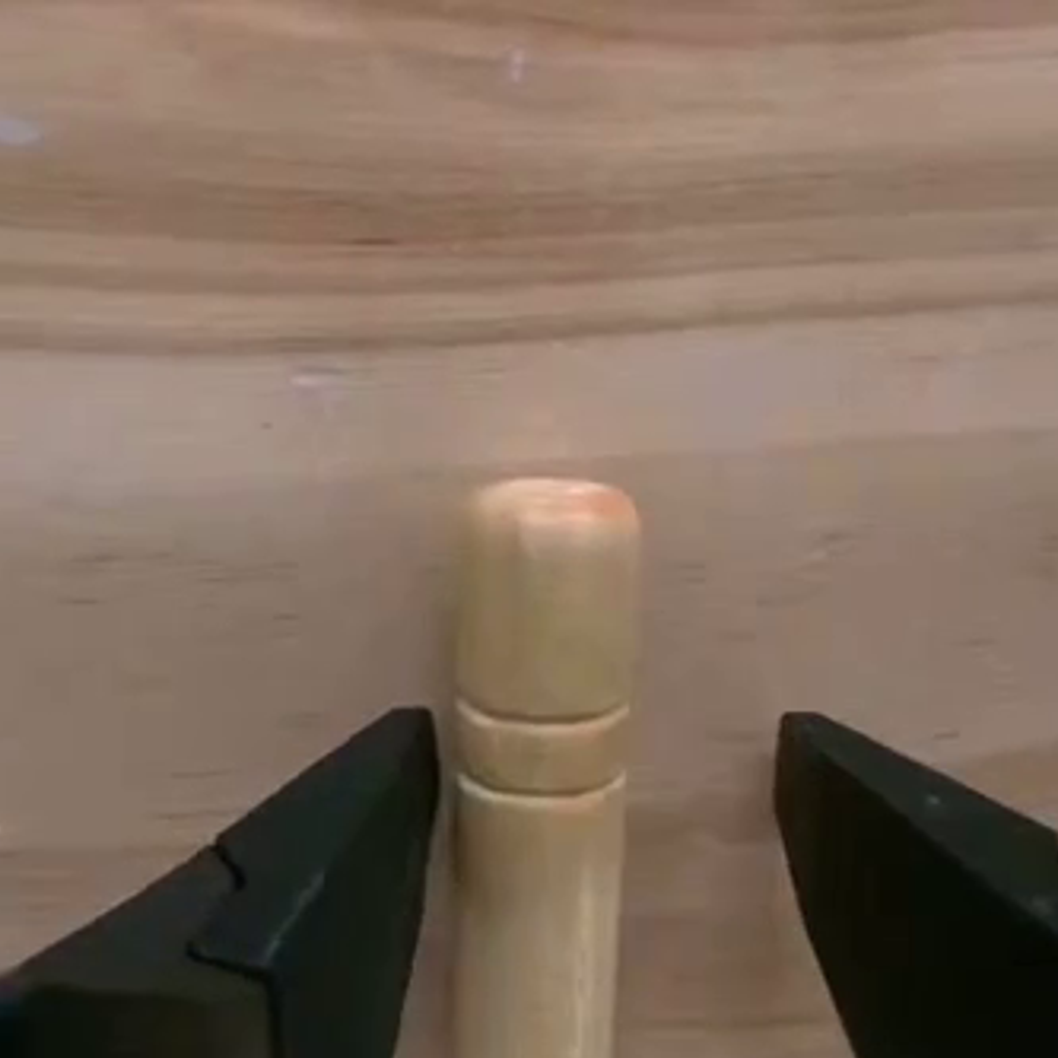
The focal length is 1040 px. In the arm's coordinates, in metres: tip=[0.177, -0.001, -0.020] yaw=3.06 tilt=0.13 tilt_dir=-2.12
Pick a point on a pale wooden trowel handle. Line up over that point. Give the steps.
Pale wooden trowel handle: at (544, 792)
Where the gripper would land: (623, 748)
Error right in the picture ~ -0.009 m
Error up in the picture ~ 0.004 m
Picture right, in the arm's axes = (cos(yaw), sin(yaw)) = (cos(3.06), sin(3.06)) = (-0.997, 0.082)
Picture up, in the arm's axes = (-sin(yaw), cos(yaw)) = (-0.082, -0.997)
Move = error right * picture right + error up * picture up = -0.009 * (-0.997, 0.082) + 0.004 * (-0.082, -0.997) = (0.009, -0.005) m
Goal = tip + move = (0.177, -0.001) + (0.009, -0.005) = (0.186, -0.006) m
Length of the move = sqrt(0.009**2 + (-0.005)**2) = 0.010 m
Lined up already (within 0.02 m)? 0.010 < 0.02, so yes
